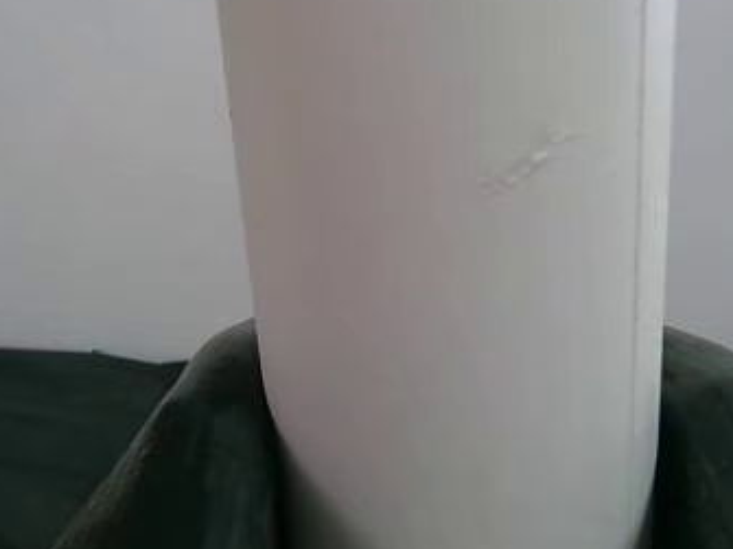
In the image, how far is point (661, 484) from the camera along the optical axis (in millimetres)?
68

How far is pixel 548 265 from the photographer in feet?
0.201

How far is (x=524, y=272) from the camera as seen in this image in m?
0.061

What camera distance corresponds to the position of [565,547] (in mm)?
65

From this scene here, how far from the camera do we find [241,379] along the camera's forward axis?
7.3 centimetres

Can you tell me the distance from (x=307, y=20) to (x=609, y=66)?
0.020 metres

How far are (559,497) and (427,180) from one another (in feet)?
0.081

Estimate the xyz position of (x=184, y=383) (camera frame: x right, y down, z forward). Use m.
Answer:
(-0.015, 0.009, 0.073)

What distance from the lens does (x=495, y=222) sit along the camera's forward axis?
0.060 meters

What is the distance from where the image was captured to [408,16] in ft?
0.192

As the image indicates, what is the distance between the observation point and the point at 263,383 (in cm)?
7.4

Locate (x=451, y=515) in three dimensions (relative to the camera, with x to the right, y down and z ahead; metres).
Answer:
(0.006, 0.017, 0.064)

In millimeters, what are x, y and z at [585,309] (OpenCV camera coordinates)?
(15, 2, 62)

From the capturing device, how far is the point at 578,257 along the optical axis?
6.2 centimetres

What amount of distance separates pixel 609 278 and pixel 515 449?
0.014 m

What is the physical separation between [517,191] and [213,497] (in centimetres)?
2.9

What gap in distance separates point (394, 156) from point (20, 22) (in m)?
0.431
